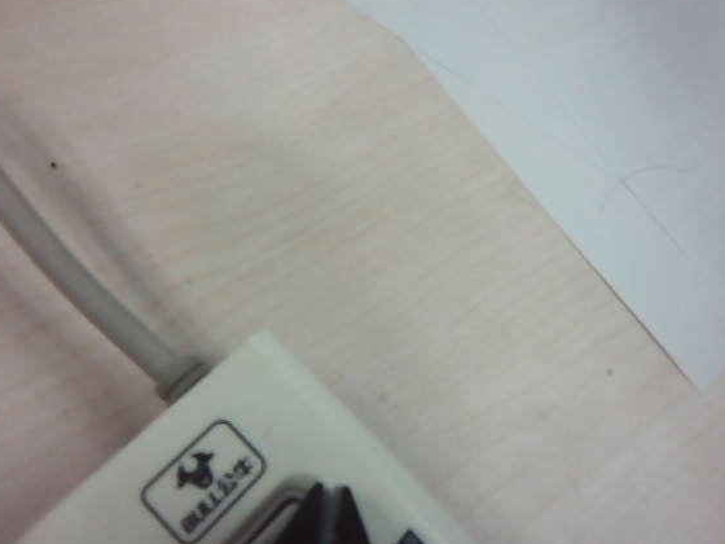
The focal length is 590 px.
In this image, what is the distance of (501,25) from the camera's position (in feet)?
0.69

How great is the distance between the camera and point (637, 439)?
162mm

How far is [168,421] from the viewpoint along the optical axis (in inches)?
4.08

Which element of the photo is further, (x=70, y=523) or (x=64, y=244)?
(x=64, y=244)

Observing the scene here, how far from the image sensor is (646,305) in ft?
0.59

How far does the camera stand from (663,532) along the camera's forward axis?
15.4cm

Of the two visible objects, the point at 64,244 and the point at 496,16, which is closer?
the point at 64,244

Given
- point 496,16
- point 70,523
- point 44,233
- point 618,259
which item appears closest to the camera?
point 70,523

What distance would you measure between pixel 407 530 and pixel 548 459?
0.06 m

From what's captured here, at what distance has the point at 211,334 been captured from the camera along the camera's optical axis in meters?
0.15

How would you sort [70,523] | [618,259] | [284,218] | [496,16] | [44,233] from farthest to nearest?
[496,16] → [618,259] → [284,218] → [44,233] → [70,523]

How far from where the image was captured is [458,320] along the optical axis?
0.535 feet

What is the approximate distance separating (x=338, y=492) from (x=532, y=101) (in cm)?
15.0

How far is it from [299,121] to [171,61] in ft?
0.13

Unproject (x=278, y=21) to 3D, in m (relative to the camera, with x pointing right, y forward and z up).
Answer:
(-0.026, 0.187, 0.080)

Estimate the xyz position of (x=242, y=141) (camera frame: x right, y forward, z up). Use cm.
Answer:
(-3.4, 16.8, 3.7)

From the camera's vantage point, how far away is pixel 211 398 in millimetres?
107

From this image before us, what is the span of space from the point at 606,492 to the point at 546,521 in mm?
20

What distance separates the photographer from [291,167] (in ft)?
0.55

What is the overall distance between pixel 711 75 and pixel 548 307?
0.442 ft

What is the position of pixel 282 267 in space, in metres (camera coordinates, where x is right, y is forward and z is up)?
(-0.021, 0.157, 0.001)

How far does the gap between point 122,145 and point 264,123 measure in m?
0.04

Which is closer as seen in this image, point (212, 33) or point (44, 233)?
point (44, 233)
